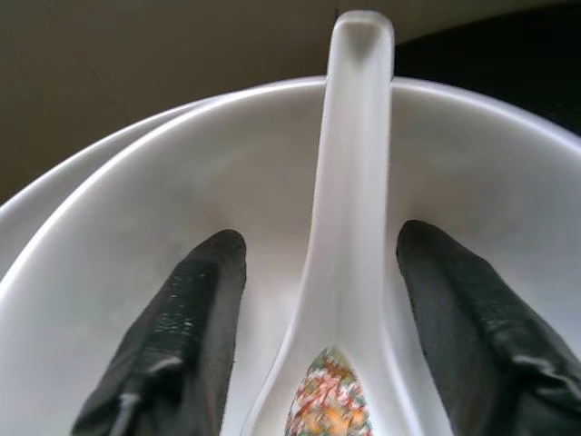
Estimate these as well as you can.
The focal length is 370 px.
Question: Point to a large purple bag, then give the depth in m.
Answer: This photo doesn't show any large purple bag.

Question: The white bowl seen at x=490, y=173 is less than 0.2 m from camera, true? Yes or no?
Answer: yes

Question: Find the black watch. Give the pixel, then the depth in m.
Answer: This photo doesn't show any black watch.

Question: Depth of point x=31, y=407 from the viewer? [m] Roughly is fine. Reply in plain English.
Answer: Roughly 0.08 m.

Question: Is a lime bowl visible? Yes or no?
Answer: no

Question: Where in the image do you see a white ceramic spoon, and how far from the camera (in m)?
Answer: x=353, y=163, 0.09 m

